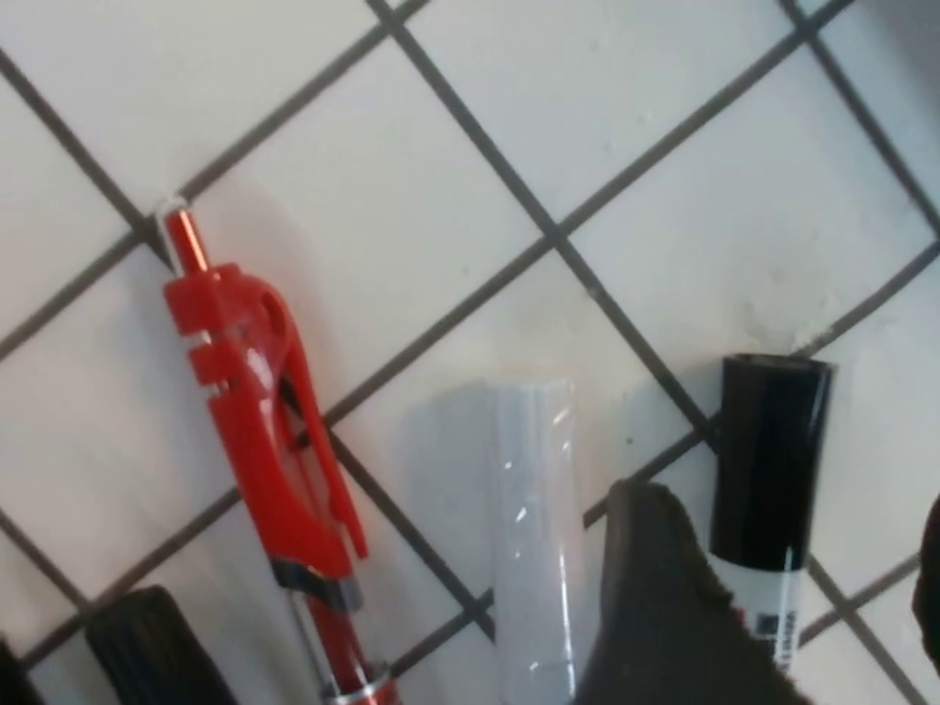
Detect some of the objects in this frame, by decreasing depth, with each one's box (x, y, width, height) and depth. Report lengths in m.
- clear plastic tube: [489, 380, 100, 325]; 0.133 m
- red pen: [157, 200, 244, 505]; 0.128 m
- black marker: [711, 354, 123, 316]; 0.128 m

